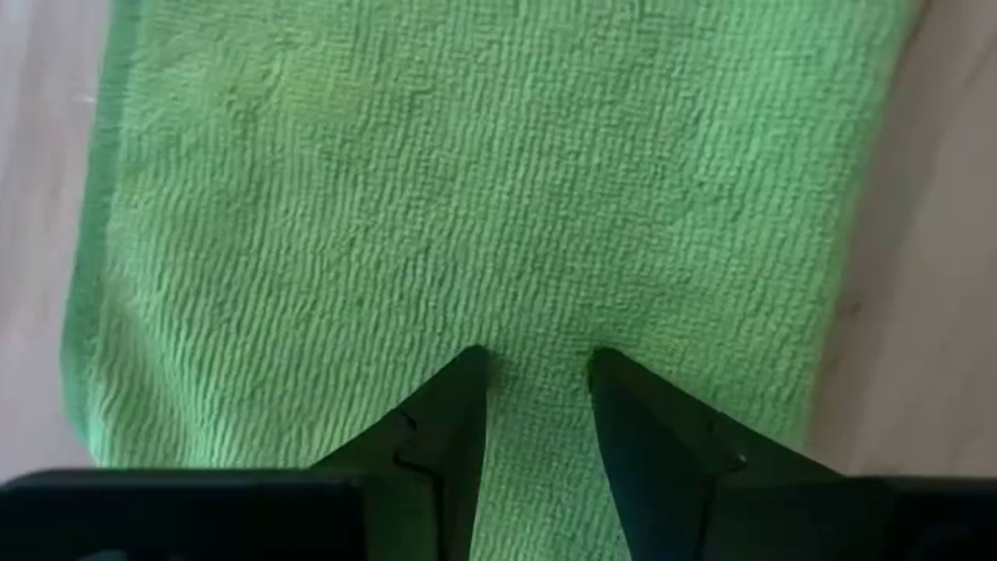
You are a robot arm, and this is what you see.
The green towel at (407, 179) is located 5 cm from the end effector's fingertips.
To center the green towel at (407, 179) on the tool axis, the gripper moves 3 cm to the left and 4 cm up.
